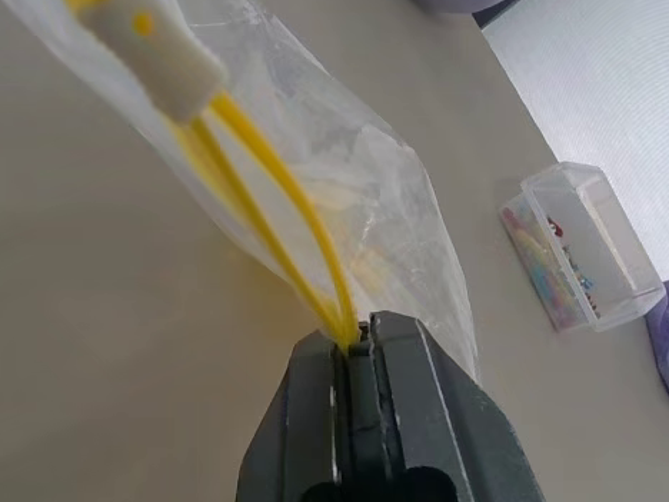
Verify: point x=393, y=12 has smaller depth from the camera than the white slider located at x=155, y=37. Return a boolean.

False

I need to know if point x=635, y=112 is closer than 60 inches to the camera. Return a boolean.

True

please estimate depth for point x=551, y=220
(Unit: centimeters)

42.3 centimeters.

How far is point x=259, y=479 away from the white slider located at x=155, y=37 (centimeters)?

Straight line: 4.8 centimeters.

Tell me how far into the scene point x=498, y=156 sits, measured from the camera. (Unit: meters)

The depth is 0.420 meters.

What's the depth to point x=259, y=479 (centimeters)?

6.3 centimeters from the camera.

